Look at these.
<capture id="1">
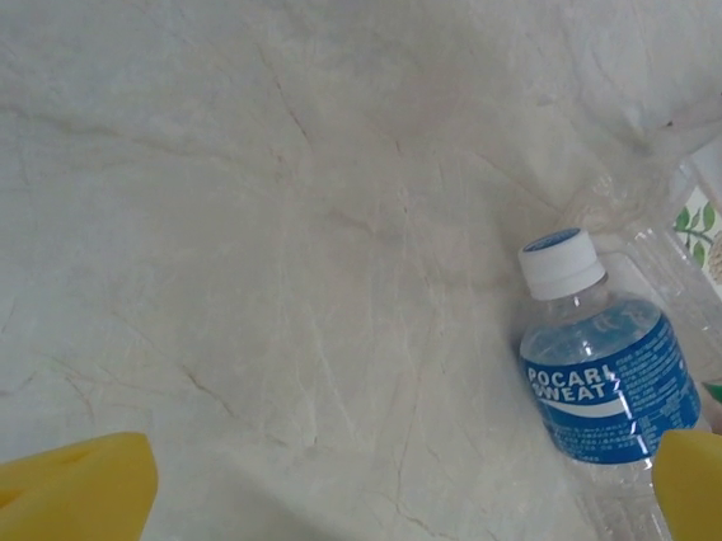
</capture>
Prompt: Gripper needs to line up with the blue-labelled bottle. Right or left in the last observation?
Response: right

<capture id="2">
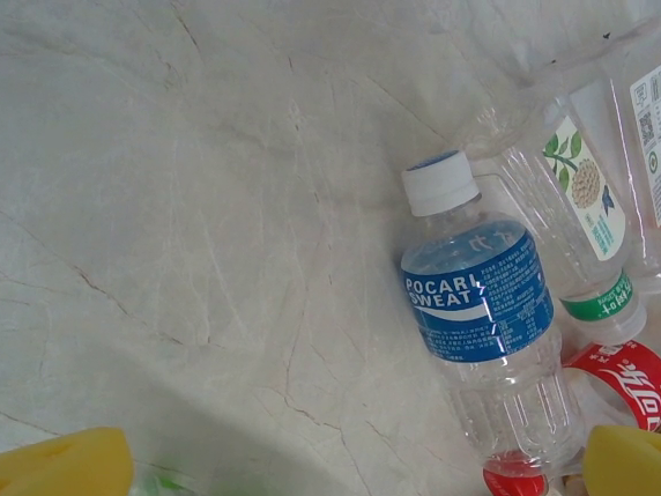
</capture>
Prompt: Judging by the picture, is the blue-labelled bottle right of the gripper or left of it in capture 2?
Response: right

